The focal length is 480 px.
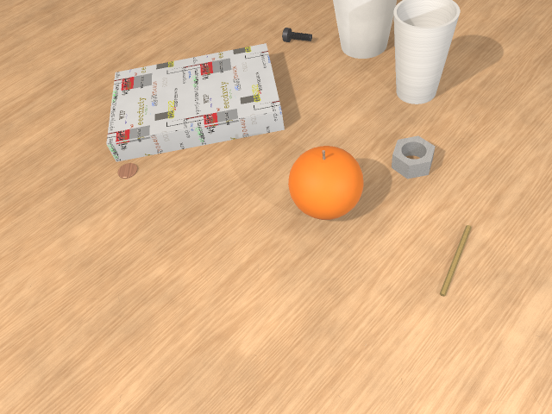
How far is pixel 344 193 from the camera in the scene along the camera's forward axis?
0.432 metres

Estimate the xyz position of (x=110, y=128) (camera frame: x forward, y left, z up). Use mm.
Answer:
(561, 193, 92)

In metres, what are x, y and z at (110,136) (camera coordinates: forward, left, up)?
(0.552, 0.190, 0.081)

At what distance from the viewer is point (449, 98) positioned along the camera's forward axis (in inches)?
22.16

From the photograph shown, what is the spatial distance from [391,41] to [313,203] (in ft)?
1.072

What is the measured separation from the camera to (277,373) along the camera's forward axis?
1.271 ft

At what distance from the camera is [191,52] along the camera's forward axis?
0.691 m

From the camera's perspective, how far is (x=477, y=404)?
355mm

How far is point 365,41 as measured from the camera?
0.607 m

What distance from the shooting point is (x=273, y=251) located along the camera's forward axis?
0.461 metres

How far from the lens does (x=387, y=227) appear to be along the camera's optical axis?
0.462 m

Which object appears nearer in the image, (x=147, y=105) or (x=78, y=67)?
(x=147, y=105)

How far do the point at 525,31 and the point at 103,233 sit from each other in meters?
0.579

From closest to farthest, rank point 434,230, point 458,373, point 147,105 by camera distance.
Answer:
point 458,373 < point 434,230 < point 147,105

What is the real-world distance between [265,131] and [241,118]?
0.035 m

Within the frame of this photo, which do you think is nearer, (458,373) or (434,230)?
(458,373)

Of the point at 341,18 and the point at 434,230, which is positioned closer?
the point at 434,230

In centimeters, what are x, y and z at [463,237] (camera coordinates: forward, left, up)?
(43.9, -17.2, -2.8)

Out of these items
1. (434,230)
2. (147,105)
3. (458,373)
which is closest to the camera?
(458,373)

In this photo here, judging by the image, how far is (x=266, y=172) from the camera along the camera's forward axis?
1.728ft

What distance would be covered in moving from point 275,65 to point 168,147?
19.3cm

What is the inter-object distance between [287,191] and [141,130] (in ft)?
0.617

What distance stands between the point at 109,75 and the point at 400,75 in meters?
0.404
